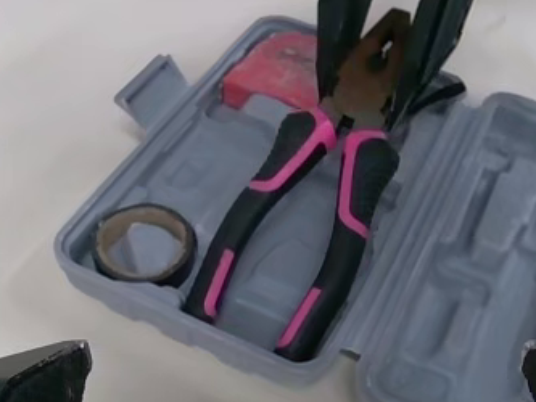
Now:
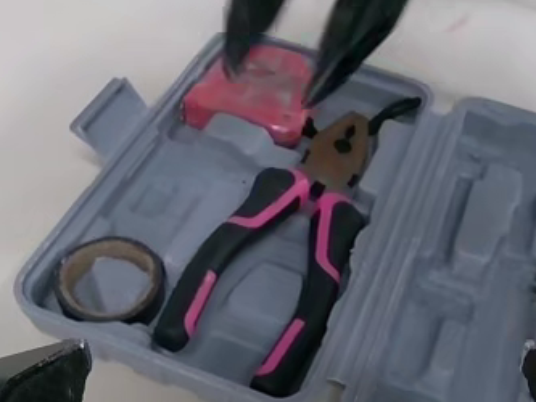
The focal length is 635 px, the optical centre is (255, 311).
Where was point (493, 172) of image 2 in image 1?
[518, 166]
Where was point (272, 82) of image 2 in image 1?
[309, 69]
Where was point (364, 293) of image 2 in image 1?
[385, 272]
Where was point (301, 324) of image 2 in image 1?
[319, 291]
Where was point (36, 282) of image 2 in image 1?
[74, 241]
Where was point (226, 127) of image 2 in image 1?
[262, 108]
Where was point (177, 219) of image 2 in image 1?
[210, 192]
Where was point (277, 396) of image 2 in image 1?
[295, 360]
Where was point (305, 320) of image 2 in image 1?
[323, 287]
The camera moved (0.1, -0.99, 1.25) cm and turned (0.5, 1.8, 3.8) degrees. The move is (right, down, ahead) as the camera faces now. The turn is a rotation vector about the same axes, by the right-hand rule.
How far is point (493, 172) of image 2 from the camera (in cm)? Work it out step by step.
Match in image 1: (518, 166)
Lens distortion: small
Without the rotation = (518, 166) rotated by (-0.5, -1.8, -3.8) degrees = (485, 157)
Disparity in y = 157 - 172 = -15 px
Pixels from centre = 157 - 311 = -154 px
Depth = (focal length * move down - pixels from centre * move ahead) / disparity = (635 * (-0.99) - (-154) * 1.25) / (-15) = (-628.65 - (-192.5)) / (-15) = -436.15 / (-15) = 29.1 cm
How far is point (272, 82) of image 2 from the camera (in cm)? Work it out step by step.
Match in image 1: (309, 69)
Lens distortion: small
Without the rotation = (309, 69) rotated by (-0.5, -1.8, -3.8) degrees = (273, 73)
Disparity in y = 73 - 82 = -9 px, too small to triangulate
Depth by eye ~ 30.8 cm
